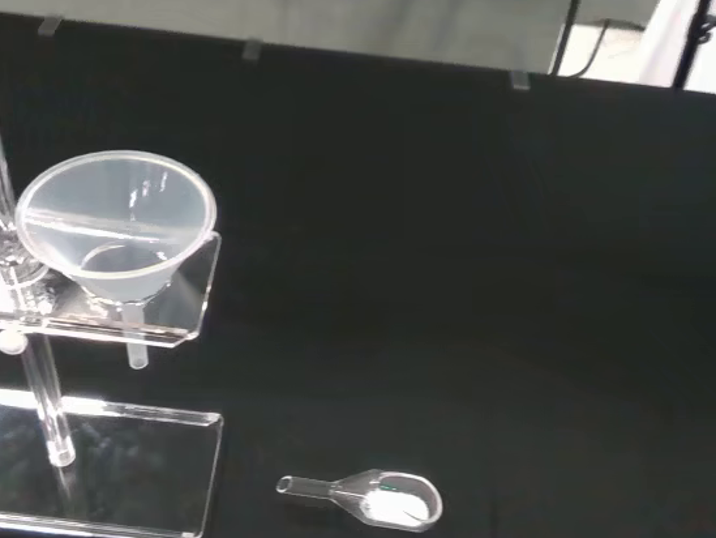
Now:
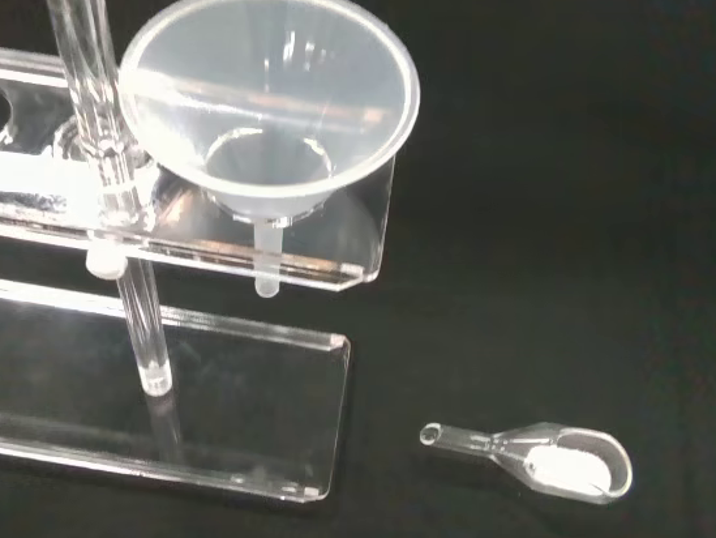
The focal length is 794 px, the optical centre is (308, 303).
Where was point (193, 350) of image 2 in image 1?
[94, 430]
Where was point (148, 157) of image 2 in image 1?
[40, 265]
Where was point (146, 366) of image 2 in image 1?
[52, 440]
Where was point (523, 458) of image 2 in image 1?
[359, 500]
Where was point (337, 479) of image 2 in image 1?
[210, 525]
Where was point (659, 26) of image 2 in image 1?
[478, 171]
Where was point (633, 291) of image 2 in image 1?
[451, 371]
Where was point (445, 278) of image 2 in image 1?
[303, 366]
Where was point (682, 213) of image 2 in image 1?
[492, 310]
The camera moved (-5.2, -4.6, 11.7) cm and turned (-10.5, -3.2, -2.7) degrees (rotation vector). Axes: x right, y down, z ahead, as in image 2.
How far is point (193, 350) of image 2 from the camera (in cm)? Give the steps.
Same point in image 1: (94, 430)
Lens distortion: small
Corrected for the turn = (94, 430) rotated by (10.5, 3.2, 2.7) degrees = (141, 274)
Shift in y = 274 - 350 = -76 px
Pixels from centre = 274 - 303 = -29 px
Depth = (focal length * move down - pixels from centre * move ahead) / shift = (794 * (-4.6) - (-29) * 11.7) / (-76) = (-3652.4 - (-339.3)) / (-76) = -3313.1 / (-76) = 43.6 cm
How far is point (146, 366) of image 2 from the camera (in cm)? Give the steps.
Same point in image 1: (52, 440)
Lens distortion: small
Corrected for the turn = (52, 440) rotated by (10.5, 3.2, 2.7) degrees = (101, 281)
Shift in y = 281 - 366 = -85 px
Pixels from centre = 281 - 303 = -22 px
Depth = (focal length * move down - pixels from centre * move ahead) / shift = (794 * (-4.6) - (-22) * 11.7) / (-85) = (-3652.4 - (-257.4)) / (-85) = -3395 / (-85) = 39.9 cm
